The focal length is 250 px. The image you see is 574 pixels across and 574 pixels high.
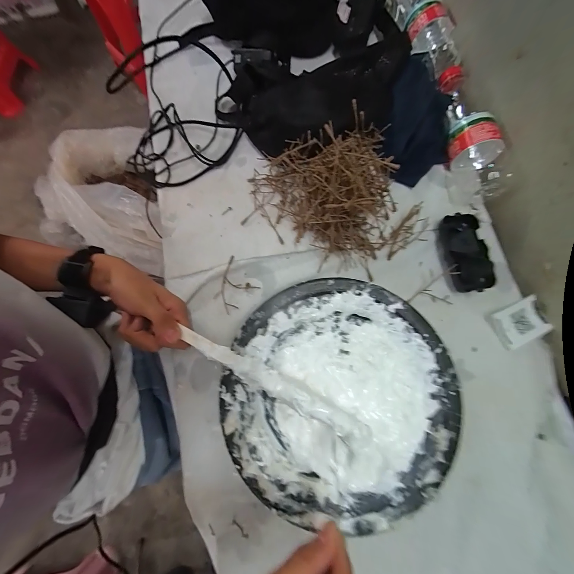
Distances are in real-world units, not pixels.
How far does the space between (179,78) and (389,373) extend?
61.4 cm

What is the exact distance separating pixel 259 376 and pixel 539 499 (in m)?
0.378

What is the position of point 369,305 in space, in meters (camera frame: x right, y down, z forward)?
(0.103, 0.023, 0.314)

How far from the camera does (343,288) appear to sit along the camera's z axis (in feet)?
1.054

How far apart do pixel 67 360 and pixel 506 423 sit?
530mm

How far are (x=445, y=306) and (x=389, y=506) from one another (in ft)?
0.809

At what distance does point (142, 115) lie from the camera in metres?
1.433

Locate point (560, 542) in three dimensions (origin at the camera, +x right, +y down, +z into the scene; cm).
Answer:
(32.8, 30.6, 30.2)

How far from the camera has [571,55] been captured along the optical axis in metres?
0.295

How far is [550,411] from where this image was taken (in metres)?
0.326

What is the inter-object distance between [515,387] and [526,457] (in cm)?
8.5

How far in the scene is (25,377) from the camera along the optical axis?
0.785ft

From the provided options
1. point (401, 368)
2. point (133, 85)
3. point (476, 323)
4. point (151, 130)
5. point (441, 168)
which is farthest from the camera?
point (133, 85)

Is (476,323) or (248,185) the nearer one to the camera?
(476,323)

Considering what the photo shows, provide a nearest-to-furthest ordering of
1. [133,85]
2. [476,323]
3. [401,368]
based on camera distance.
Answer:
[401,368]
[476,323]
[133,85]

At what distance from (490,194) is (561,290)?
0.157 metres

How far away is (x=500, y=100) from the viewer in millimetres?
365

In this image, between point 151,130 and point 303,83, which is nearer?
point 303,83

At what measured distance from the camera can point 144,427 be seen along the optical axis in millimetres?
404

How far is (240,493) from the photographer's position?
0.308 meters

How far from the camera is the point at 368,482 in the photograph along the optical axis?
273 mm

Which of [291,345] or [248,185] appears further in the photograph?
[248,185]

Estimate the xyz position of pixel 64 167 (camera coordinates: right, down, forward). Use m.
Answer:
(-0.619, -0.332, 0.701)
